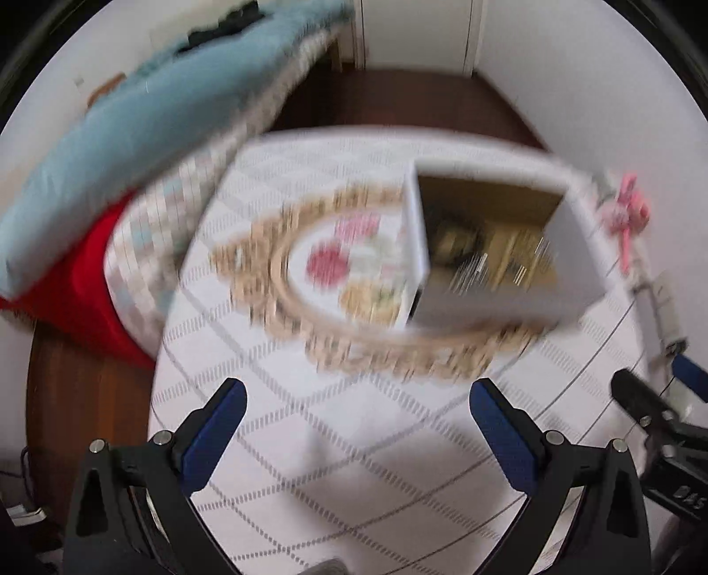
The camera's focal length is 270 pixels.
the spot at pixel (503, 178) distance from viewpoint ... 20.6 centimetres.
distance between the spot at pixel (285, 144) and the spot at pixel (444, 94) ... 152.7 centimetres.
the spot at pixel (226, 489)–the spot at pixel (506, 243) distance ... 35.8 centimetres.
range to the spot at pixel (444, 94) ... 125.7 centimetres.
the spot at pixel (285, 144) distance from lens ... 34.6 centimetres.
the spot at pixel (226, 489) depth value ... 16.9 centimetres.
